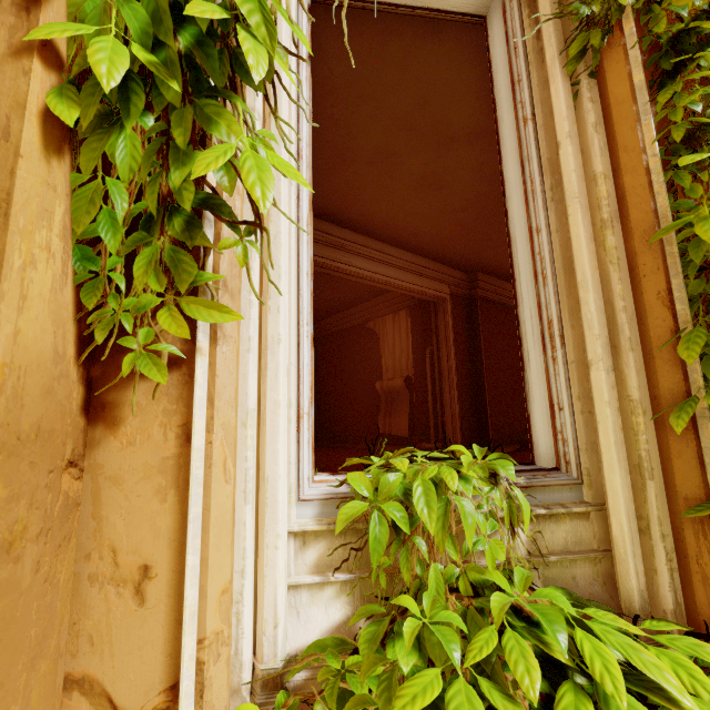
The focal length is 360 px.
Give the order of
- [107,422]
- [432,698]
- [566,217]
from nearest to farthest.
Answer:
[432,698] → [107,422] → [566,217]

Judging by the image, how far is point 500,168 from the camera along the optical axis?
194 centimetres

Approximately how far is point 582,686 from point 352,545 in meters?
0.73

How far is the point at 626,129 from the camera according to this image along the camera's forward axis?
1502 millimetres

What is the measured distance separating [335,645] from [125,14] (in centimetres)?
192

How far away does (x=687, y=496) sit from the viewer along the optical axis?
1260mm

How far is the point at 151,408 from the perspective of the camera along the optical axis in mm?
1041

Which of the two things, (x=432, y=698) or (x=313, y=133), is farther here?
(x=313, y=133)

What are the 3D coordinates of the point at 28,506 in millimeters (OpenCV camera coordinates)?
(-729, 338, 792)

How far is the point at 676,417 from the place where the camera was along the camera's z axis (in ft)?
4.07

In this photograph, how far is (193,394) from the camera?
1.06 metres

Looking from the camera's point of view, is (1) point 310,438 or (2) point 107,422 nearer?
(2) point 107,422

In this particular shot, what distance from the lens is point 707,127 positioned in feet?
4.62

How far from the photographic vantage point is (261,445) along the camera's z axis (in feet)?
4.00

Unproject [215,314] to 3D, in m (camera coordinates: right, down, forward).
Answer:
(-0.39, -0.11, 1.00)

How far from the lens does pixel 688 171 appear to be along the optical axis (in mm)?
1392

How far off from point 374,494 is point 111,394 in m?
0.90

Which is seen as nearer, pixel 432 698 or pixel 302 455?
pixel 432 698

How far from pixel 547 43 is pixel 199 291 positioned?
78.9 inches

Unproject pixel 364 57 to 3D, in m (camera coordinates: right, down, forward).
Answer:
(0.08, -2.54, 3.03)

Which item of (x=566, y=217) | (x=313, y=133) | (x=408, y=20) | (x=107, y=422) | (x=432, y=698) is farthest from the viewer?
(x=313, y=133)

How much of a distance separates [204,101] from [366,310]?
851cm

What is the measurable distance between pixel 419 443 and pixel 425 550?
6.50 m
